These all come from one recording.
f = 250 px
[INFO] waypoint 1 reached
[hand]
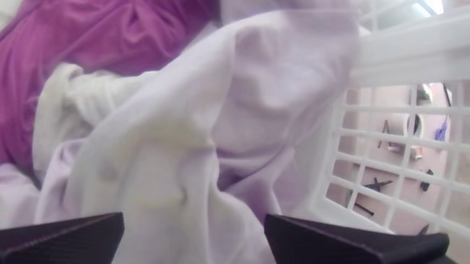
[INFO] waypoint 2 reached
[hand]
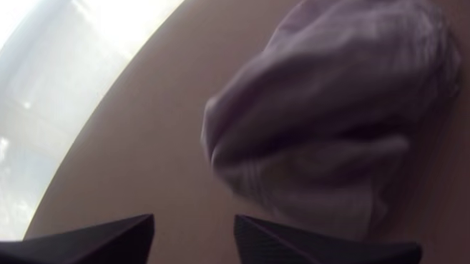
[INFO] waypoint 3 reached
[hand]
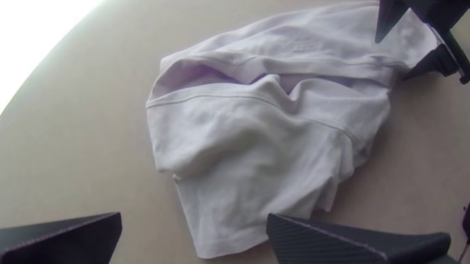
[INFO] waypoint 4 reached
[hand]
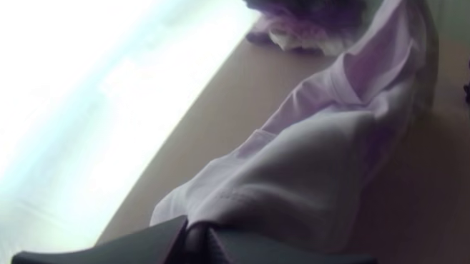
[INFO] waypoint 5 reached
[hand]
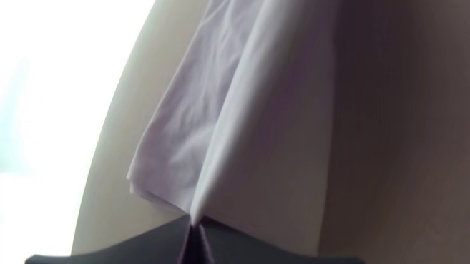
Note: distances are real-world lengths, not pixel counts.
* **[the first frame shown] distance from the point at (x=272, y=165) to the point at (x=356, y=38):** 12.4 centimeters
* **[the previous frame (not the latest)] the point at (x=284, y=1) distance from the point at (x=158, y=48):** 36.2 centimeters
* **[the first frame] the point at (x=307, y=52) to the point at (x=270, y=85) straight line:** 4.3 centimeters
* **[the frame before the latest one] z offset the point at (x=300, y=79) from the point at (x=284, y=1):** 7.2 centimeters
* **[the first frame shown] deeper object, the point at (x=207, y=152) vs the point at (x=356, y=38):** The point at (x=356, y=38)
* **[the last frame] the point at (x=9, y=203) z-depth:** 32.8 centimeters
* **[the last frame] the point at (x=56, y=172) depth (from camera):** 41.5 centimeters
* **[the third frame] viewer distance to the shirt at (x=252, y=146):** 21.4 centimeters
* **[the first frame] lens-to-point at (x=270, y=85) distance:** 14.9 centimeters
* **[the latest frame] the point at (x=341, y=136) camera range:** 19.9 centimeters
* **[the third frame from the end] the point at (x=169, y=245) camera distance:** 24.2 centimeters
